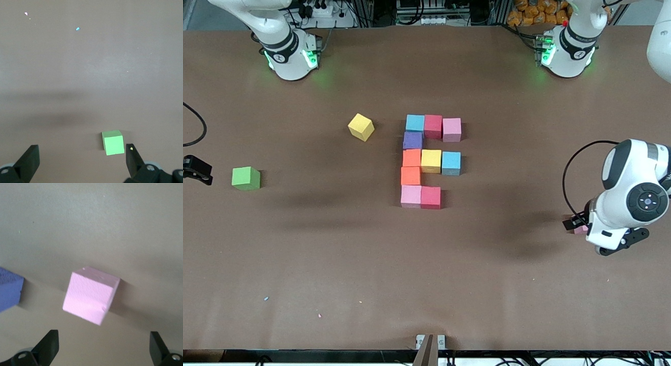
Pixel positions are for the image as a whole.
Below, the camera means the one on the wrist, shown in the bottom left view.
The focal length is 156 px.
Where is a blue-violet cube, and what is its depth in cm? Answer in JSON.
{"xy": [0, 290], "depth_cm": 25.3}
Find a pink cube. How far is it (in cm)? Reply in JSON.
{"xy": [92, 300], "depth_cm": 21.4}
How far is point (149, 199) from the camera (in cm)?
22.5
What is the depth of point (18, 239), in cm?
27.8
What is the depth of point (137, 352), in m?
0.291
